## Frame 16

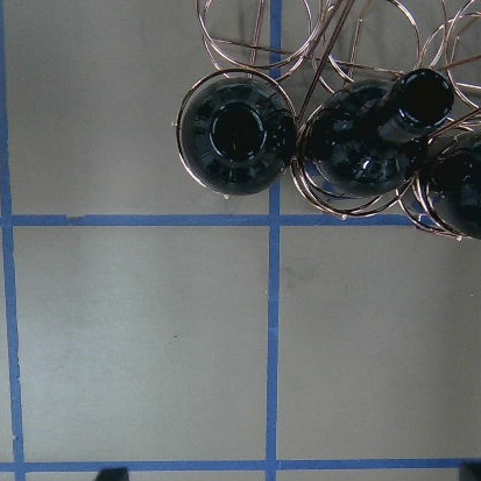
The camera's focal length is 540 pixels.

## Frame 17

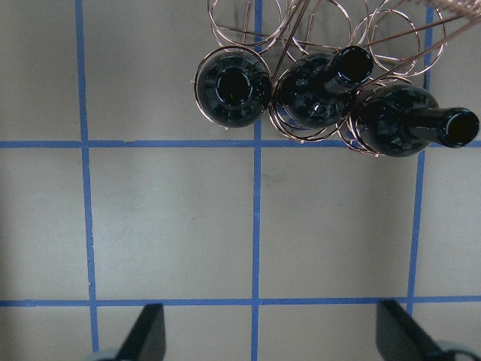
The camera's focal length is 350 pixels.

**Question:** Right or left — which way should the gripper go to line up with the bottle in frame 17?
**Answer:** Right.

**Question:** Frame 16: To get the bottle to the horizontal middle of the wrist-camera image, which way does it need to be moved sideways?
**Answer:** Left.

